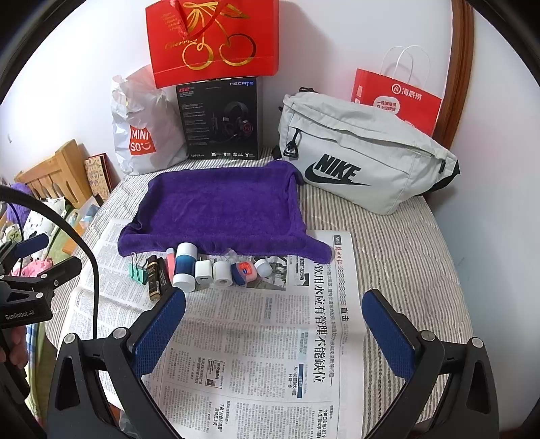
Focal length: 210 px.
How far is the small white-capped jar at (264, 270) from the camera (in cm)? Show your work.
Actual span ≈ 3.2 cm
Edges: (259, 259), (268, 278)
Apparent span = √((268 - 259)² + (278 - 259)²) = 21 px
Distance from the camera = focal length × actual span / apparent span = 210 × 3.2 / 21 = 32.0 cm
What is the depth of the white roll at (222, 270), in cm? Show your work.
Actual span ≈ 4.1 cm
Edges: (222, 260), (223, 287)
Apparent span = √((223 - 222)² + (287 - 260)²) = 27 px
Distance from the camera = focal length × actual span / apparent span = 210 × 4.1 / 27 = 31.9 cm
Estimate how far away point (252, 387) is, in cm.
20.9
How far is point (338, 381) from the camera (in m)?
0.21
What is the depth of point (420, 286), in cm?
29.9
